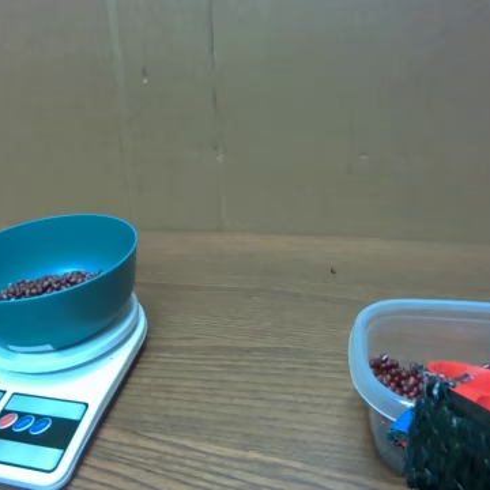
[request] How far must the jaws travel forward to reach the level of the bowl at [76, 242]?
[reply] 13.7 inches
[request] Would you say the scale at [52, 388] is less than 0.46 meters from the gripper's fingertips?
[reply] Yes
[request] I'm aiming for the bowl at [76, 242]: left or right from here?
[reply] Left
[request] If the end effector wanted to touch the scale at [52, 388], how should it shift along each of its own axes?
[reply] 4.6 inches to the left, 6.8 inches down, 7.6 inches forward
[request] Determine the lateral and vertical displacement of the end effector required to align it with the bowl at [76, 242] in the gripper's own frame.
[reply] 5.2 inches to the left, 4.7 inches down
